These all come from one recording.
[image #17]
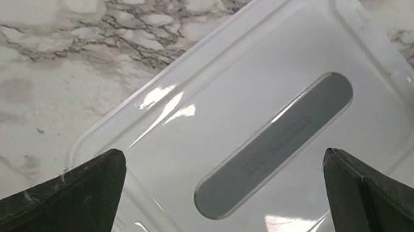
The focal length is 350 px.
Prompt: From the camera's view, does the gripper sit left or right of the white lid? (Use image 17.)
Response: Left.

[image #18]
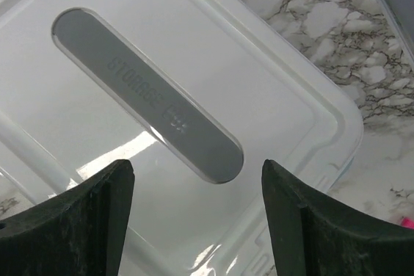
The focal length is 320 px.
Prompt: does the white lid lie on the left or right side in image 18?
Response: Left.

